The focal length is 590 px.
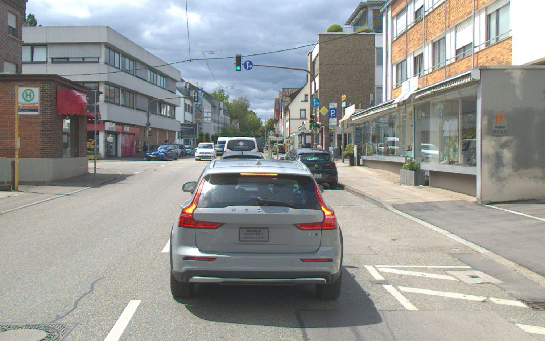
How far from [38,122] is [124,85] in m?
38.8

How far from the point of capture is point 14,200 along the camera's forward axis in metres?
17.5

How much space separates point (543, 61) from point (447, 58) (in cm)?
840

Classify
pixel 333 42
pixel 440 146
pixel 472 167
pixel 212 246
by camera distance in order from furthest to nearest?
pixel 333 42
pixel 440 146
pixel 472 167
pixel 212 246

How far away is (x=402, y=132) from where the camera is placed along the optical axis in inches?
1076

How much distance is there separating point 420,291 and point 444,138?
14.7 metres

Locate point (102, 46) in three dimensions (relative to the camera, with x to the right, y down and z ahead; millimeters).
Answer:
(-16753, -11540, 56942)

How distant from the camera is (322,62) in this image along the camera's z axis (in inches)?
2091

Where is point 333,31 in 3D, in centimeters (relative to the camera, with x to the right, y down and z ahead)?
(564, -1219, 5378)

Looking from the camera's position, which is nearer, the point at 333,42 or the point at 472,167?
the point at 472,167

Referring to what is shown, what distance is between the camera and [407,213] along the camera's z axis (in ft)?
47.4

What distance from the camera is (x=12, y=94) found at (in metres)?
23.7

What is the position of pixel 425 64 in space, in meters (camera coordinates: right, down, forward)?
(7.73, -5.09, 29.53)

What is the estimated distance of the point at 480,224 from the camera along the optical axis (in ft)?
39.7

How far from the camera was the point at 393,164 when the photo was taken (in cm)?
2674

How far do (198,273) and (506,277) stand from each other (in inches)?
172

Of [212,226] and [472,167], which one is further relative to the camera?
[472,167]

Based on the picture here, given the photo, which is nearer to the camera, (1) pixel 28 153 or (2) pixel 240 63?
(1) pixel 28 153

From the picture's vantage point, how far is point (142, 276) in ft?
24.4

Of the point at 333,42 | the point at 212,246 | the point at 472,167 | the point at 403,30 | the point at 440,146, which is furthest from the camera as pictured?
the point at 333,42

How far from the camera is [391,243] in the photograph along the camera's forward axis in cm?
1037

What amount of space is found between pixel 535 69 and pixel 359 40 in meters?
38.9

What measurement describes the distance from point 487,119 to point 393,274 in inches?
347
